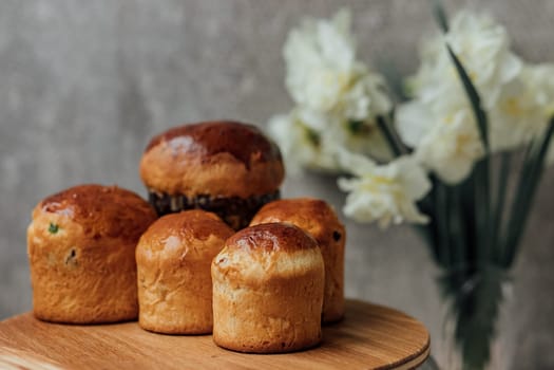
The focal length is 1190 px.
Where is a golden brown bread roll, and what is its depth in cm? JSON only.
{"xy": [212, 170], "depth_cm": 86.6}
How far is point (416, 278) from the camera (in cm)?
121.1
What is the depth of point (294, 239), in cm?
79.4
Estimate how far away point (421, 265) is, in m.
1.208
